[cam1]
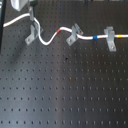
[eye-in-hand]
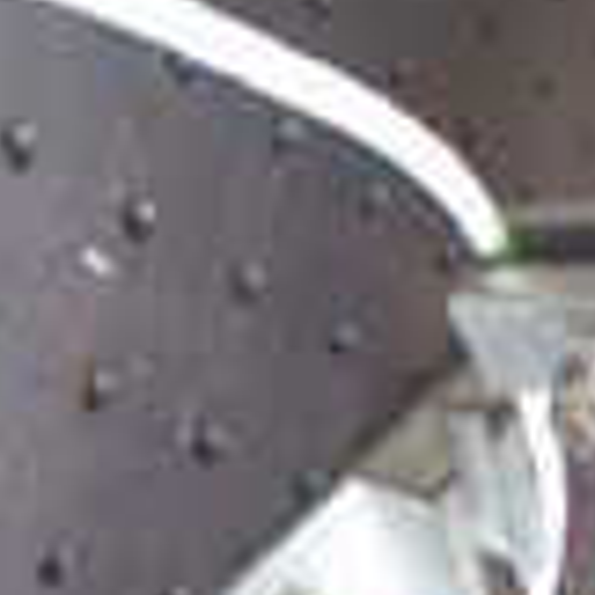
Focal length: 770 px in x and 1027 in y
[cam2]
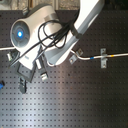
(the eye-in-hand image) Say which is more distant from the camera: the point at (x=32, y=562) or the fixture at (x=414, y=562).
The fixture at (x=414, y=562)

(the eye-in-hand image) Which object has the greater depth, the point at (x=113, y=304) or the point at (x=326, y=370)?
The point at (x=326, y=370)

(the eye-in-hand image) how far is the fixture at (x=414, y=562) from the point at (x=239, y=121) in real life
About 7.6 cm

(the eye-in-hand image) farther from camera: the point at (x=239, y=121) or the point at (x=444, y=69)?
The point at (x=444, y=69)

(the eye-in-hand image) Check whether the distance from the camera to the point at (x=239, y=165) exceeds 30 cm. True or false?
False

